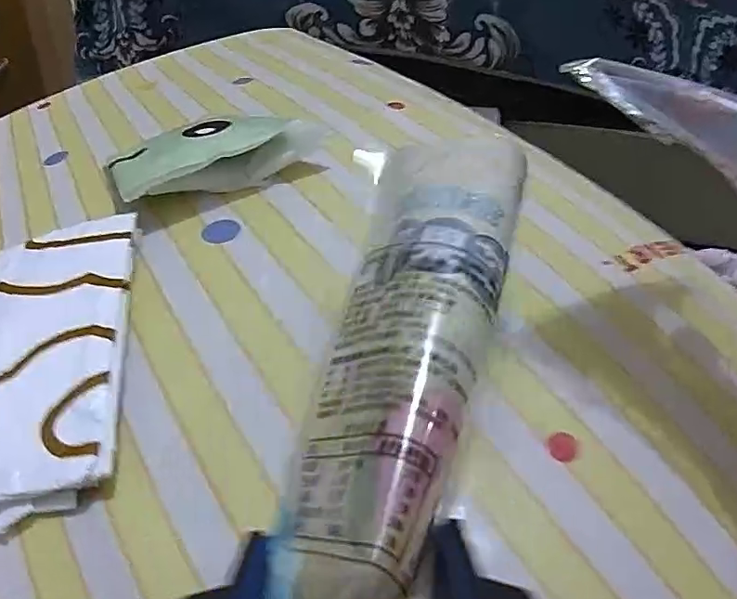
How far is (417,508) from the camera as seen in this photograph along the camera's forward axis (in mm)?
103

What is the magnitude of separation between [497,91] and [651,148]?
20.8 cm

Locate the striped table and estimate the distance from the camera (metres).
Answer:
(623, 434), 0.147 metres

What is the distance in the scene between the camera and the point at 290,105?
298mm

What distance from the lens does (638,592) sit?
113mm

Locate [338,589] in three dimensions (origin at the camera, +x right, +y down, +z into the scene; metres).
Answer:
(-0.005, 0.053, 0.095)

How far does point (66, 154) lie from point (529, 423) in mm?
267

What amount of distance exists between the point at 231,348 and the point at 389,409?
7.3cm

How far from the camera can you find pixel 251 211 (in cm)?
22.2

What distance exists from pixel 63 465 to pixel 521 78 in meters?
0.563

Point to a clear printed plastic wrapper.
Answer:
[408,358]

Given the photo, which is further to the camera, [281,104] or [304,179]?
[281,104]

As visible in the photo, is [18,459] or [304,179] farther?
[304,179]

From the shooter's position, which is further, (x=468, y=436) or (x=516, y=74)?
(x=516, y=74)

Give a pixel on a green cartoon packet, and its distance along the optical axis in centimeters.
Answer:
(204, 154), 21.8 centimeters

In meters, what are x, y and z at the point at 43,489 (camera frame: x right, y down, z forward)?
(-0.083, 0.045, 0.122)

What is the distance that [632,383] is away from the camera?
0.161 metres

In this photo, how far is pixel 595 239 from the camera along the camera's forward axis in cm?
21.4

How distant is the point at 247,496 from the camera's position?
132 millimetres

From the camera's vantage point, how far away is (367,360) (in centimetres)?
11.9
